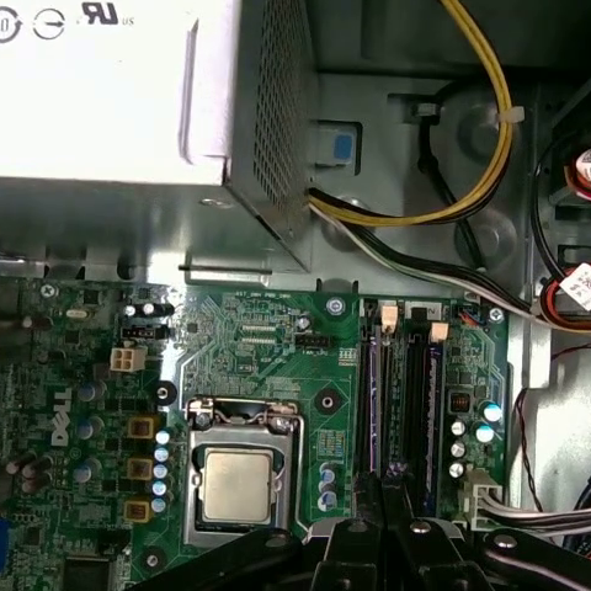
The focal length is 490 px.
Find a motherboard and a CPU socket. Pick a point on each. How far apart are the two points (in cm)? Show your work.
Motherboard: pixel (160, 424), depth ≈ 22.0 cm
CPU socket: pixel (245, 442), depth ≈ 21.6 cm
Difference in the image plane ≈ 4.0 cm
Depth difference = 22.0 − 21.6 = 0.4 cm
Straight-line distance = √(difference in the image plane² + depth difference²) = √(4.0² + 0.4²) = 4.0 cm
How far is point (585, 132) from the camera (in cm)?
16.7
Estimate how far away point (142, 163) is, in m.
0.083
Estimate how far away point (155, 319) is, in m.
0.224
